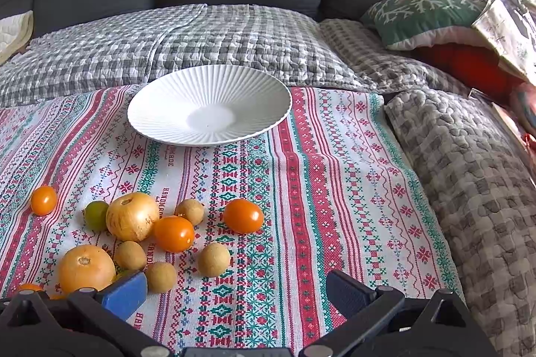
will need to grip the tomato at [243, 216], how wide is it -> Roughly 1.4 inches
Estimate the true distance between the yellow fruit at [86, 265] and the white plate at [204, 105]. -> Roughly 10.8 inches
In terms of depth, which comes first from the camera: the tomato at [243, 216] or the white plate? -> The tomato
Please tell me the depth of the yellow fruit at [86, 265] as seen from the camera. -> Roughly 7.4 inches
